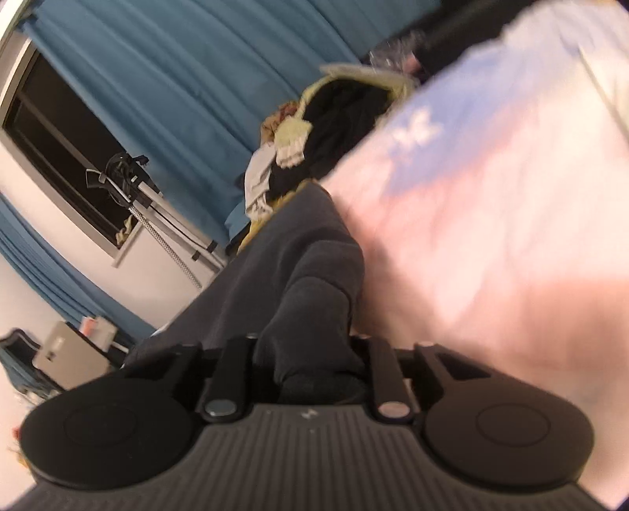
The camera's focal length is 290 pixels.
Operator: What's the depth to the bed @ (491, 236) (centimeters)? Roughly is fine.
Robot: It's 15 centimeters away.
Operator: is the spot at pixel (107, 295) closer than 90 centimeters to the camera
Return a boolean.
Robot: false
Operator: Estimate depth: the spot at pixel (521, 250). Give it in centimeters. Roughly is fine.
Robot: Looks like 13 centimeters.
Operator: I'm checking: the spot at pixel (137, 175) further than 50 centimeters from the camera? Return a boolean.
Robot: true
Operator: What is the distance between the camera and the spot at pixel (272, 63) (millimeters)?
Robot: The camera is 1108 millimeters from the spot at pixel (272, 63).
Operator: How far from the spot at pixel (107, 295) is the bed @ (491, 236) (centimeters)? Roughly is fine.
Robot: roughly 213 centimeters
